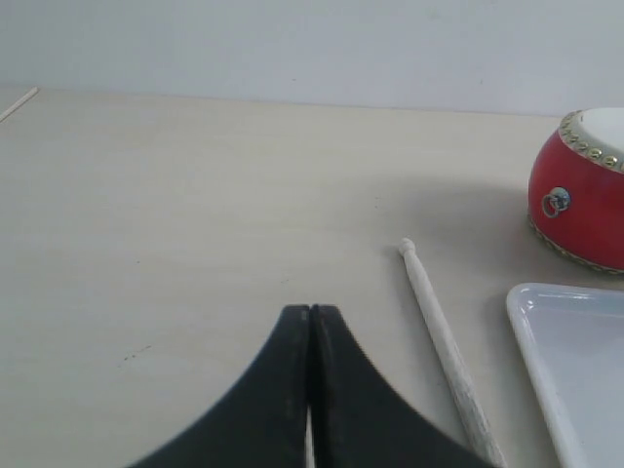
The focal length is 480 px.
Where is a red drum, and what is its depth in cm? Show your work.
Location: (577, 175)
Edges: (576, 112), (576, 258)
Size in the image = 258 - 112 = 146 px
True size ≈ 12.9 cm
Distance from the camera = focal length · true size / size in the image = 480 · 12.9 / 146 = 42.4 cm
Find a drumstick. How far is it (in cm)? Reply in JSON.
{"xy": [475, 423], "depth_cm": 28.9}
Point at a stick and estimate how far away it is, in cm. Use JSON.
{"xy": [33, 92], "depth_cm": 67.2}
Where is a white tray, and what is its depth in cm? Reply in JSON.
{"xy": [568, 329], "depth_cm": 36.0}
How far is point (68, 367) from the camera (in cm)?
31.3
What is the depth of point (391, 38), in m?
0.65
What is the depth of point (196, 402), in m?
0.30
